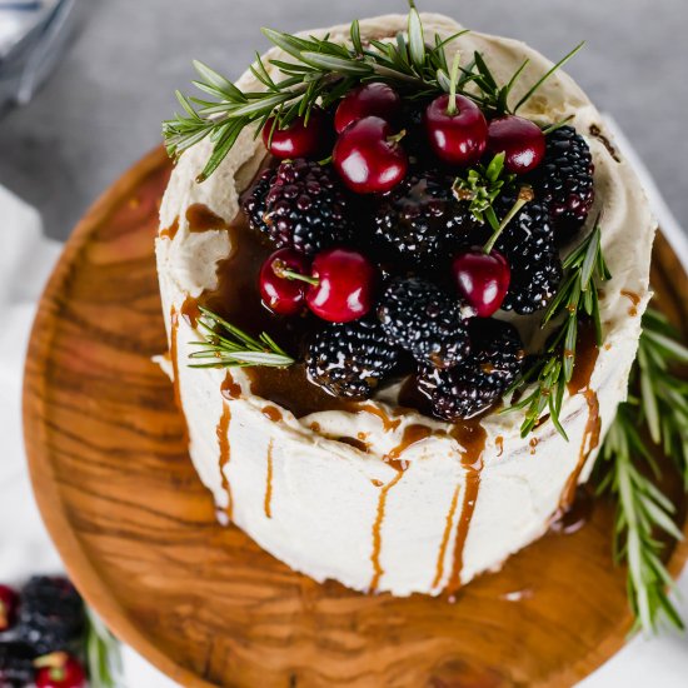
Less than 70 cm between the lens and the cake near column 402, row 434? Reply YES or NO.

YES.

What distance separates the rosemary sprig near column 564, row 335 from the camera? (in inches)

17.6 in or so.

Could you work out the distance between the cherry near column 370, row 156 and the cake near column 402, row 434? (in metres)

approx 0.083 m

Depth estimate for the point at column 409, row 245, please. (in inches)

16.6 in from the camera.

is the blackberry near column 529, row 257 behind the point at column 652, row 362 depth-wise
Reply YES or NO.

NO.

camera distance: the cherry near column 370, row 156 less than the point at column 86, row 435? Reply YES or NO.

YES.

